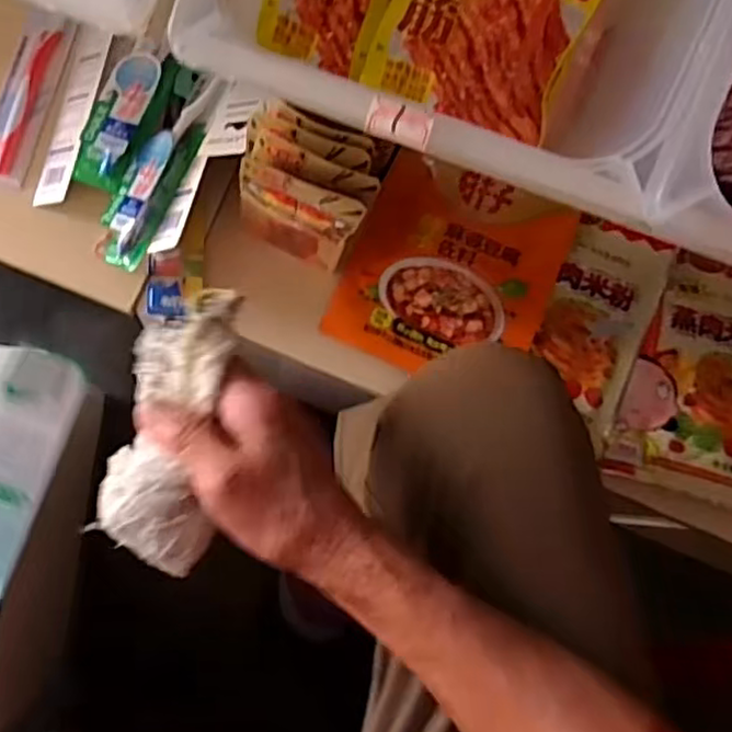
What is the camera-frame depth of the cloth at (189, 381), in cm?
36.7
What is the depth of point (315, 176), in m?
0.48
